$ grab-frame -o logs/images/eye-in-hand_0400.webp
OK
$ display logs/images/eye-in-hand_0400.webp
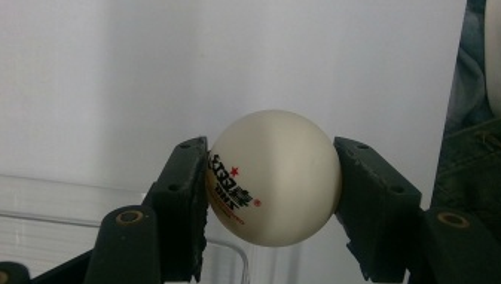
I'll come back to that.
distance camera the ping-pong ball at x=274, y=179 about 7.1 centimetres
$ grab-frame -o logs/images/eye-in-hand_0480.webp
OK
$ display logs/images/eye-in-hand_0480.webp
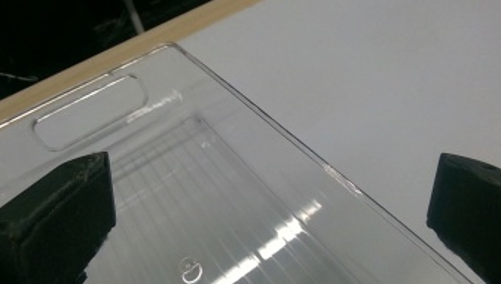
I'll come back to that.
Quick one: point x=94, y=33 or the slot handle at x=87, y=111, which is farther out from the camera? point x=94, y=33
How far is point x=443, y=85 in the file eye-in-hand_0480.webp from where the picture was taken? about 28.7 centimetres
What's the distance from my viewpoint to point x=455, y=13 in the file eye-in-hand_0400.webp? about 21.0 centimetres
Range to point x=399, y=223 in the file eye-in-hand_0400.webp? about 6.5 centimetres
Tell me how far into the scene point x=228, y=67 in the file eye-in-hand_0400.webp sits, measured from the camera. about 22.8 centimetres
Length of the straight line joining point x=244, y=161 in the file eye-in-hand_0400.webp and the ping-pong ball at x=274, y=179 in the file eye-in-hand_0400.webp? about 0.8 centimetres
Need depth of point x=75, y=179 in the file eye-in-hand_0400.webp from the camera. about 25.3 centimetres
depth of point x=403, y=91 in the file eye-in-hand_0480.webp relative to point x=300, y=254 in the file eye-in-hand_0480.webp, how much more about 8.3 centimetres
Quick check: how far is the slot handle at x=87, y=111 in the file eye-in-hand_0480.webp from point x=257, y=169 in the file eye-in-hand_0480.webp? about 17.0 centimetres
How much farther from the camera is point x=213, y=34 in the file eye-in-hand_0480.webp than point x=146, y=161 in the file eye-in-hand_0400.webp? 14.3 centimetres
